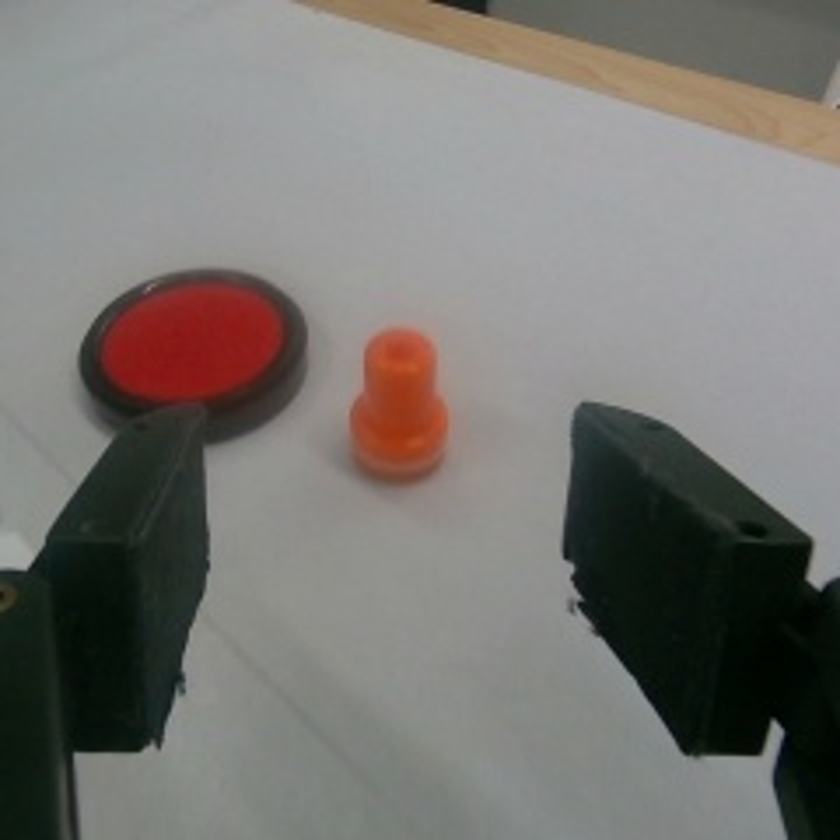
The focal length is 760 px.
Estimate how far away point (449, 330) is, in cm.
24.5
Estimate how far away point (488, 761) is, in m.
0.153
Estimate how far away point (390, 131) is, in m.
0.342
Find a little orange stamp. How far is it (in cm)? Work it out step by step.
Location: (397, 407)
Edges: (399, 330), (399, 481)
Size in the image = 481 − 330 = 151 px
Physical size ≈ 4.0 cm
Depth = focal length × physical size / size in the image = 760 × 4.0 / 151 = 20.1 cm
